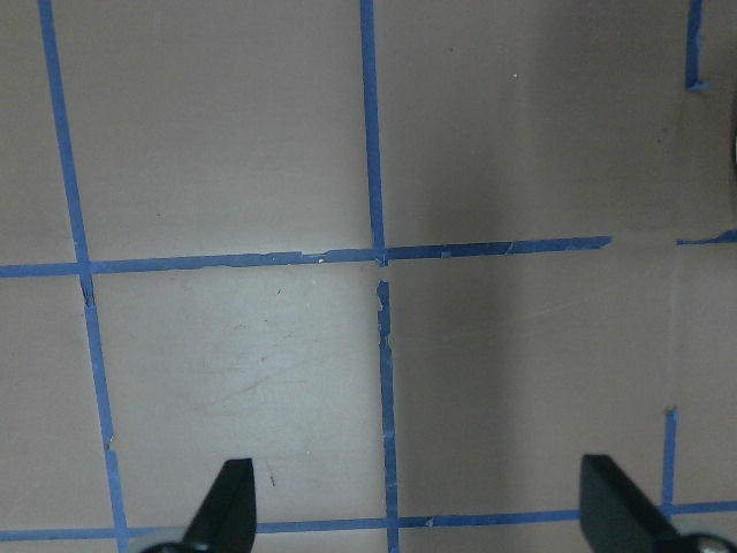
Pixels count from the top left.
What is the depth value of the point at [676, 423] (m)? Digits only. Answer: 0.452
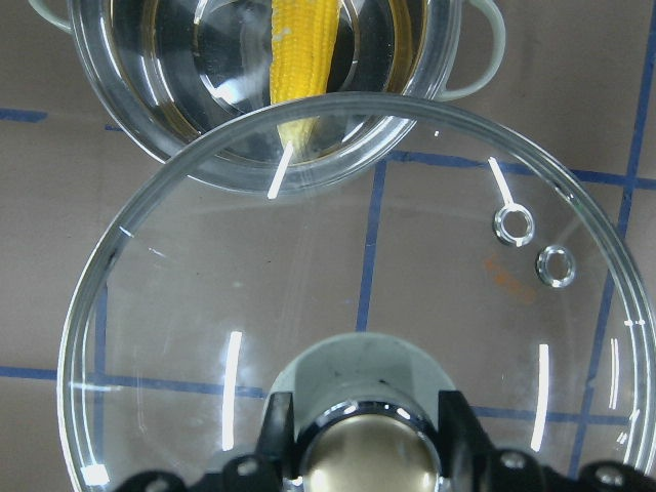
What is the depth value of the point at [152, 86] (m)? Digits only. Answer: 0.338
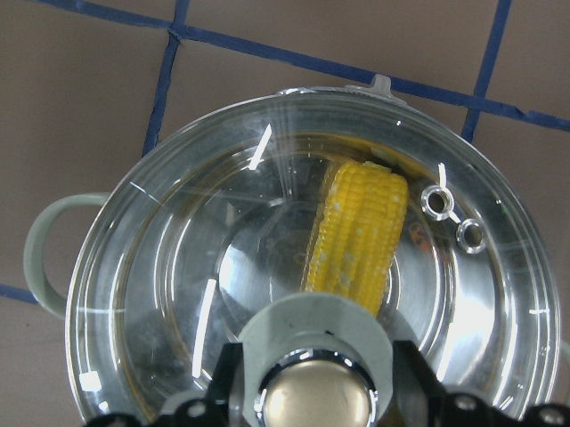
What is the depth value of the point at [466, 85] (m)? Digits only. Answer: 0.321
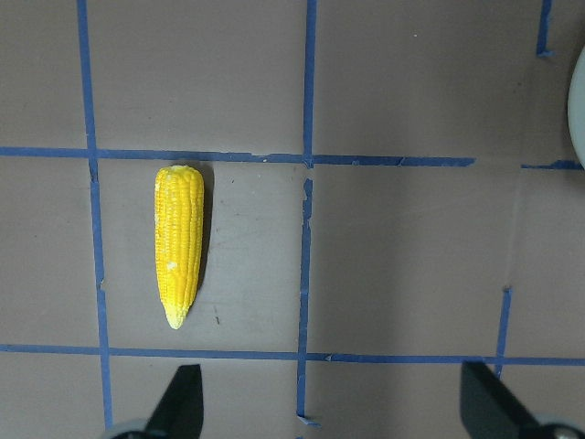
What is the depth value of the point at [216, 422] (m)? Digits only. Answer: 0.532
